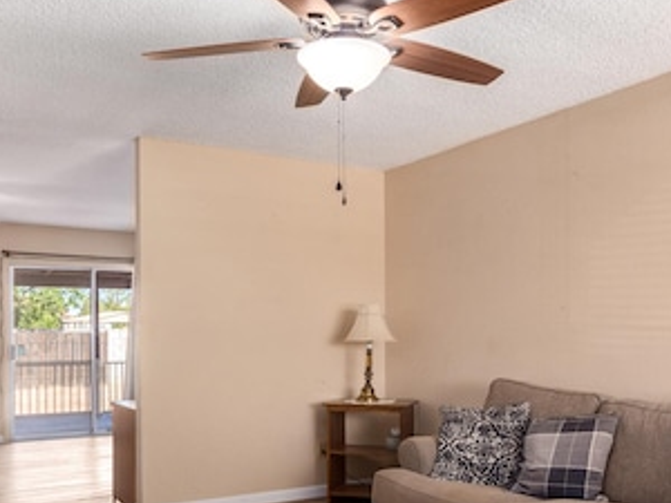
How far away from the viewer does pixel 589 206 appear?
12.2 ft

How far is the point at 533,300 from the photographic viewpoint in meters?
3.99

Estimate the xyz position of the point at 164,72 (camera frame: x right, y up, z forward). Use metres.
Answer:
(-0.80, 0.82, 3.39)

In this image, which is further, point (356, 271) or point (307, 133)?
point (356, 271)

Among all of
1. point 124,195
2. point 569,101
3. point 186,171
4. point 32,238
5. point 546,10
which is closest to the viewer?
point 546,10

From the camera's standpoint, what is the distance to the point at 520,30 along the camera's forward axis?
293cm

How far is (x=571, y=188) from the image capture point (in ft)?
12.6

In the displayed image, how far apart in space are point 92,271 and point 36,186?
236cm

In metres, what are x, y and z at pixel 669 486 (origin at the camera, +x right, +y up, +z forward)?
(1.38, -0.97, 2.76)

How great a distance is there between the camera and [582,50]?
3.13 meters

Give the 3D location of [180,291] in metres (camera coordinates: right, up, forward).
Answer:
(-1.00, -0.27, 4.46)

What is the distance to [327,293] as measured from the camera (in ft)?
16.5

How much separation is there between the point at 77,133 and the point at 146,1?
1.91 m

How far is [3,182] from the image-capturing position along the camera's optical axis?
18.8 feet

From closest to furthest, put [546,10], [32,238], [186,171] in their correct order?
[546,10] → [186,171] → [32,238]

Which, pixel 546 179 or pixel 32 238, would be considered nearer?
pixel 546 179

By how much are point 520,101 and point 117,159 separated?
9.24 feet

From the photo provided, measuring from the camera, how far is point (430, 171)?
489 centimetres

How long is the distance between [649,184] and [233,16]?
6.87ft

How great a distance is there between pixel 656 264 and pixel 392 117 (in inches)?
64.3

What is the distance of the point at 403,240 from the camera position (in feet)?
16.8

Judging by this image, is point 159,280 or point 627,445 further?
point 159,280

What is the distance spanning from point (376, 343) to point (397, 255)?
0.66m
